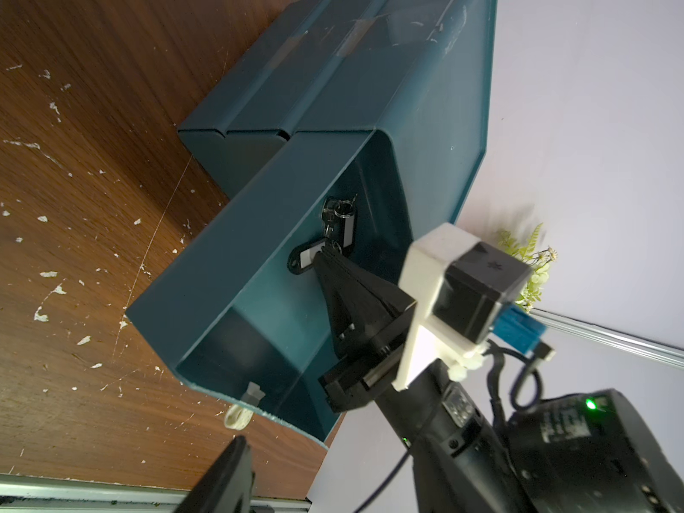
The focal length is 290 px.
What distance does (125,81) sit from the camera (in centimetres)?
24.2

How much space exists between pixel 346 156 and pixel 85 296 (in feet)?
0.833

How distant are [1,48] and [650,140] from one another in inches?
28.54

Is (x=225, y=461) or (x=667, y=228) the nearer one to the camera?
(x=225, y=461)

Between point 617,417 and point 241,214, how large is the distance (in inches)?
8.44

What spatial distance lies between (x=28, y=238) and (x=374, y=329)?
26.1cm

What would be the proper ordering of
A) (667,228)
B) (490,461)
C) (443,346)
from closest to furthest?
(443,346), (490,461), (667,228)

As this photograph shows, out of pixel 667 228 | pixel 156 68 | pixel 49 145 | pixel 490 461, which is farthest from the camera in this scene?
pixel 667 228

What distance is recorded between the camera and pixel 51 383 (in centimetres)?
23.0

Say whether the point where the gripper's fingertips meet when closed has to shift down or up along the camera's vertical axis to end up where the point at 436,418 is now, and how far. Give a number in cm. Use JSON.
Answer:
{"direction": "down", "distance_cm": 3.7}

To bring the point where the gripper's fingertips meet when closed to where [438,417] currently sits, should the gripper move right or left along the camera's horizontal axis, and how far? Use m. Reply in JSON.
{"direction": "right", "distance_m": 0.063}

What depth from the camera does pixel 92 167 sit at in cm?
23.2

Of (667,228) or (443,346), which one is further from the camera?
(667,228)

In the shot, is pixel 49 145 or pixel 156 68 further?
pixel 156 68

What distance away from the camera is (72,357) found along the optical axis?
24.0 cm

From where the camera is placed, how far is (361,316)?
186 millimetres

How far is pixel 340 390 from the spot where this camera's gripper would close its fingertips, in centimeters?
9.5

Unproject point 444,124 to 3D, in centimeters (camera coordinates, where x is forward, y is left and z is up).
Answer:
(23.3, -7.9, 9.4)

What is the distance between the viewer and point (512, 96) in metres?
0.508

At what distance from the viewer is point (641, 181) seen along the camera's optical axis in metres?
0.495

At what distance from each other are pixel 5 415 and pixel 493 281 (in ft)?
1.167

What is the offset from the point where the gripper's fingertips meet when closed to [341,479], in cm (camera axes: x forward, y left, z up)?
(61.2, -0.1, -48.0)

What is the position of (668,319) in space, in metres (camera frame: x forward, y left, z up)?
(0.633, -0.698, -0.127)

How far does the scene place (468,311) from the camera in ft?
0.397

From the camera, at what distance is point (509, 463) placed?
165 millimetres

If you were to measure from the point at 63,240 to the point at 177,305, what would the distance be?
178 mm

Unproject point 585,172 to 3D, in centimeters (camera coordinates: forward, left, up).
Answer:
(52.9, -42.3, 13.4)
